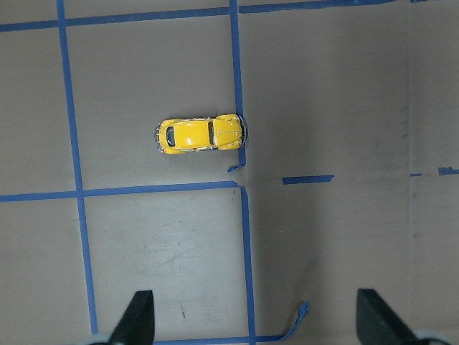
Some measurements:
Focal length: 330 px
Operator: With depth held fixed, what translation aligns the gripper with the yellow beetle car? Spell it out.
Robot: Two centimetres left, eight centimetres up.
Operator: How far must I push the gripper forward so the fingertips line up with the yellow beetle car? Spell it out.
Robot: Thirty centimetres.
